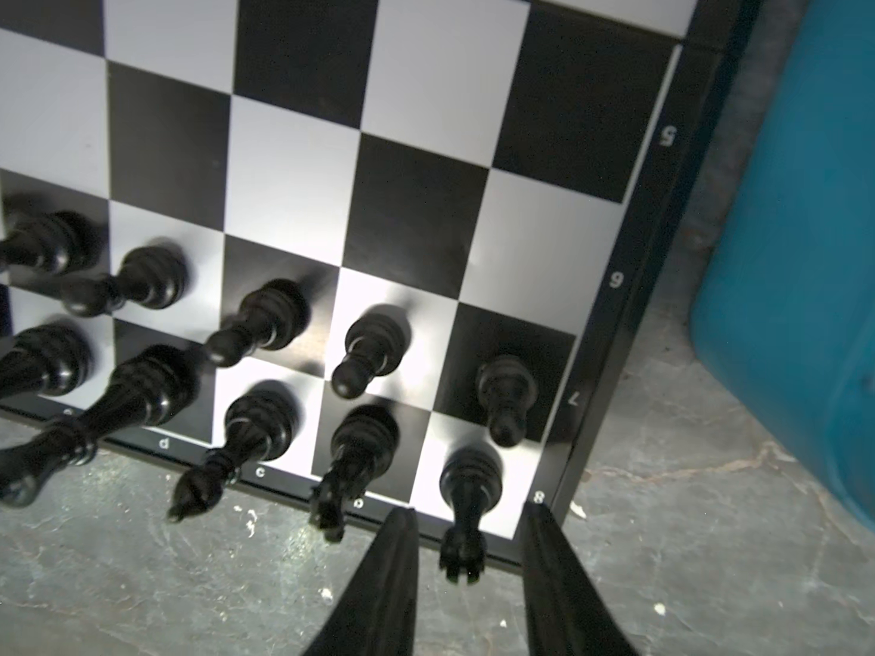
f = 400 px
What is the depth value of the black rook at [469, 480]? A rough figure will do. Reply in plain English.
The distance from the camera to the black rook at [469, 480] is 11 cm.

